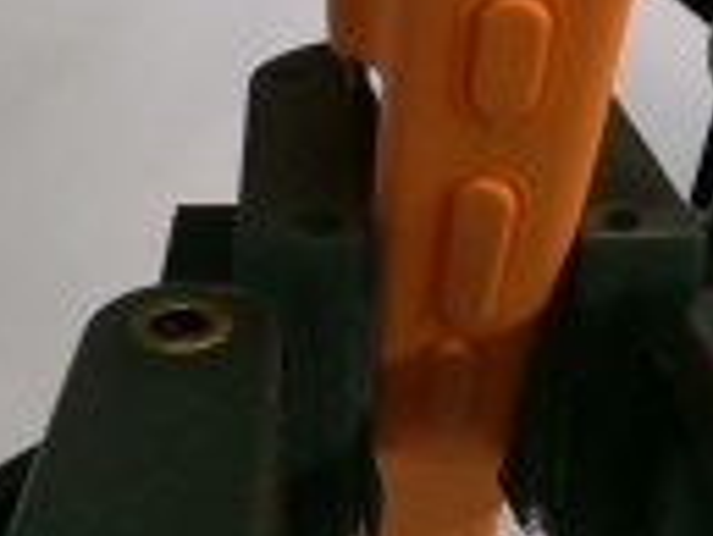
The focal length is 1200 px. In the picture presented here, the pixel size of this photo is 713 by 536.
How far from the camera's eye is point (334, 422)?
0.281 feet

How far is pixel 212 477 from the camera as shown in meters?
0.063

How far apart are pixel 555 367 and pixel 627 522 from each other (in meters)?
0.013

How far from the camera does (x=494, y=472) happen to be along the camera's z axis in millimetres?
98

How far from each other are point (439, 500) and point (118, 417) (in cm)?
4.0

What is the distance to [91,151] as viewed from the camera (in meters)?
0.296

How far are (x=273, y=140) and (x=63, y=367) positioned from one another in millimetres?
181

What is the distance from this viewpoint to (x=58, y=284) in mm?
272

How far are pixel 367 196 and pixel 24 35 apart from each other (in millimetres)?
240

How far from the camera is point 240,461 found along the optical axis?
0.064 m

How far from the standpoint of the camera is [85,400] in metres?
0.069

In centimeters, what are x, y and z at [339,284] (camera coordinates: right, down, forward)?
(-0.1, 0.1, 8.1)

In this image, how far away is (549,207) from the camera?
7.9cm

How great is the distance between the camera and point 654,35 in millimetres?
481

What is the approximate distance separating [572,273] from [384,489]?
27mm

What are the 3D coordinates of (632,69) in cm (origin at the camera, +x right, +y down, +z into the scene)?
(10.6, -7.7, 45.7)

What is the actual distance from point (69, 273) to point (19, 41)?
0.222ft

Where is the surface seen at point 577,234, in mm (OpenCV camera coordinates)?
(15, -2, 82)
